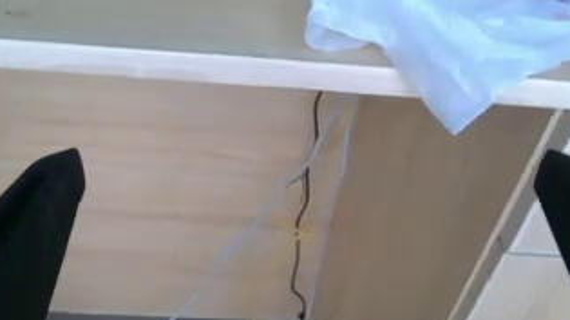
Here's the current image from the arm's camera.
Prompt: distance camera the spot at 534,62
Response: 318 millimeters

Prompt: distance camera the spot at 178,33
Response: 357 millimeters

Prompt: distance camera the spot at 254,71
Response: 346 millimeters

Prompt: distance camera the spot at 437,96
Response: 323 millimeters

Prompt: distance camera the spot at 209,145
Response: 990 millimeters

Prompt: distance camera the spot at 551,313
Response: 517 millimeters

